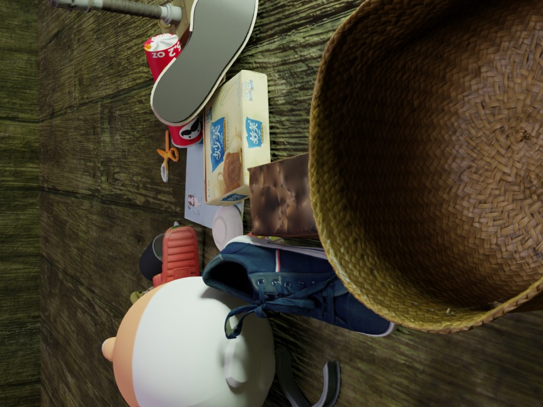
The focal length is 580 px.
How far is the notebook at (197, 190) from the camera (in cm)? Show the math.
Edge pixels: (201, 142), (201, 225)
Actual size across the view ≈ 17.0 cm
Size in the image = 225 − 142 = 83 px
Depth = focal length × actual size / size in the image = 580 × 17.0 / 83 = 118.8 cm
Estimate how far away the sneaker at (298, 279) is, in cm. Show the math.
Edge pixels: (203, 272), (394, 326)
Actual size across the view ≈ 27.3 cm
Size in the image = √((394 − 203)² + (326 − 272)²) = 198 px
Depth = focal length × actual size / size in the image = 580 × 27.3 / 198 = 80.0 cm
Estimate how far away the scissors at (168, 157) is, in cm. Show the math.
Edge pixels: (166, 130), (165, 182)
Actual size across the view ≈ 12.6 cm
Size in the image = √((166 − 165)² + (182 − 130)²) = 52 px
Depth = focal length × actual size / size in the image = 580 × 12.6 / 52 = 140.5 cm
